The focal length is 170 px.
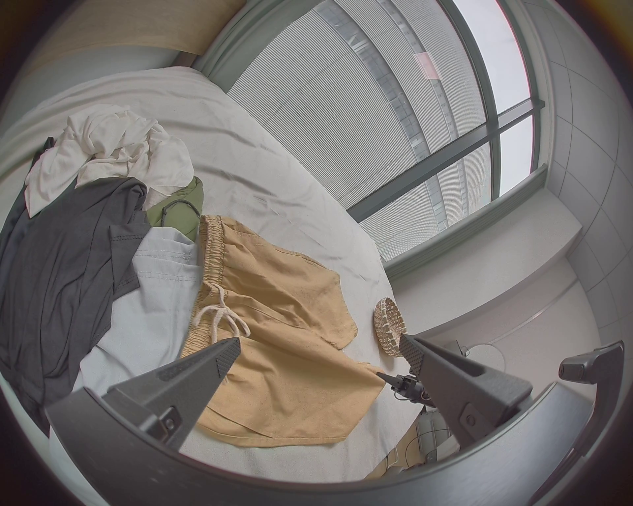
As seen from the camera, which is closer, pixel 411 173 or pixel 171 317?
pixel 171 317

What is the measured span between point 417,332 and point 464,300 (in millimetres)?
647

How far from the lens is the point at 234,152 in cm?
47.0

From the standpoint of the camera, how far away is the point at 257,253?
0.343 meters

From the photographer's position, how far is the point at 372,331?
0.628 meters

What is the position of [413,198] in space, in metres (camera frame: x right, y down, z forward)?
(0.901, -0.511, 1.411)

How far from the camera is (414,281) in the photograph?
1969mm

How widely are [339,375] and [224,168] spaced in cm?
56.7

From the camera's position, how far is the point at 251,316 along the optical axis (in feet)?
0.837

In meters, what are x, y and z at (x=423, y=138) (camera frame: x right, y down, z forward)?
(0.863, -0.930, 1.082)

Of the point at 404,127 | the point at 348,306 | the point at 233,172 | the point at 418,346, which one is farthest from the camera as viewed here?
the point at 404,127

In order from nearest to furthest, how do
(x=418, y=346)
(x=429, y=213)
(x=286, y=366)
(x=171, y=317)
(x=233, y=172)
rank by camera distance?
(x=418, y=346) → (x=171, y=317) → (x=286, y=366) → (x=233, y=172) → (x=429, y=213)

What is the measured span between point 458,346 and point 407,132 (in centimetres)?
236.1

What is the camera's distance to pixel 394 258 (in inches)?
75.85

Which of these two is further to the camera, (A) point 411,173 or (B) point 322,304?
(A) point 411,173

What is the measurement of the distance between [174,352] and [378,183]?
1.599 meters

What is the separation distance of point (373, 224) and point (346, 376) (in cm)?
150.7

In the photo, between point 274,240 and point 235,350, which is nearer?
point 235,350

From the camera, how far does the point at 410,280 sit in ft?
6.613

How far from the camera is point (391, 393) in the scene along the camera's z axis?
50.2cm

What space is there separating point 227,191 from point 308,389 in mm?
470

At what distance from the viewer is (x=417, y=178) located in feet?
3.999

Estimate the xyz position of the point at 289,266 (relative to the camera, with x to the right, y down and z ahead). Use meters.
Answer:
(-0.066, 0.031, 0.411)
